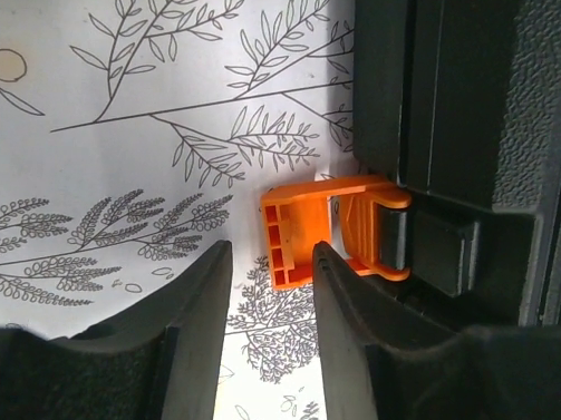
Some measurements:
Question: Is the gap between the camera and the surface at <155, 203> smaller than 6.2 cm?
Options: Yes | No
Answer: No

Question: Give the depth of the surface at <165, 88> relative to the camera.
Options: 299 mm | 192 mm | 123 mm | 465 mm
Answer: 123 mm

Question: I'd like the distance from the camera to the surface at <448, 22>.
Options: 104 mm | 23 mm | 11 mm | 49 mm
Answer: 104 mm

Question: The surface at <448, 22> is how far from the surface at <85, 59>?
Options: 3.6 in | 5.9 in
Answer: 3.6 in

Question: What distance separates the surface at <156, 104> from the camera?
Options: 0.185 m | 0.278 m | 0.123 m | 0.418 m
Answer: 0.123 m

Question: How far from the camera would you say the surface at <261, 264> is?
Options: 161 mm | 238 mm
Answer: 161 mm

